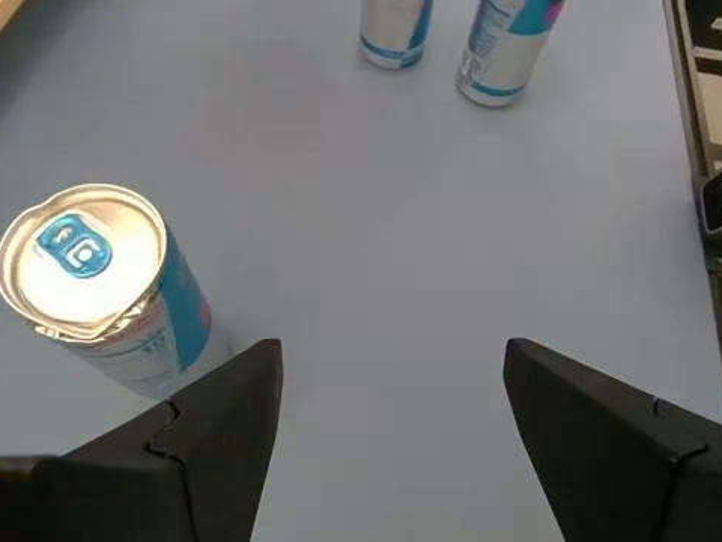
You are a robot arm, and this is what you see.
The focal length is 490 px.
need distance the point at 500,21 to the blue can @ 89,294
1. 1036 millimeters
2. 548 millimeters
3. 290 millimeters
3.
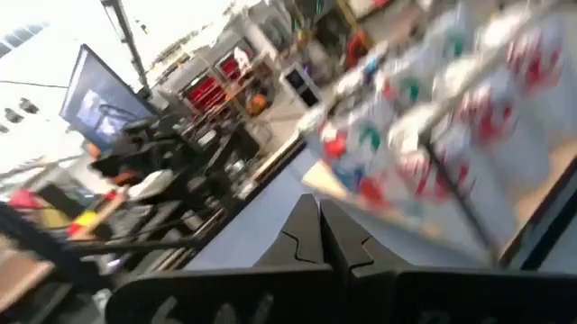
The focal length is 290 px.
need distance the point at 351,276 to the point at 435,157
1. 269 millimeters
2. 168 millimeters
2.
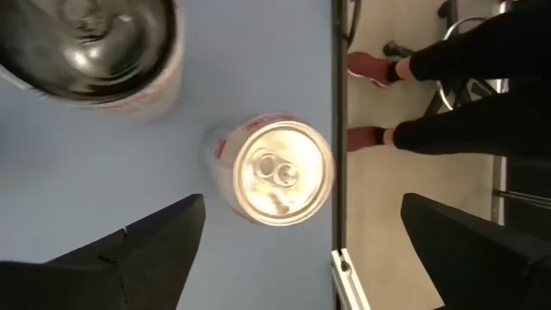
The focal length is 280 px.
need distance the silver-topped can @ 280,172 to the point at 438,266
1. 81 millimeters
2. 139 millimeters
1.
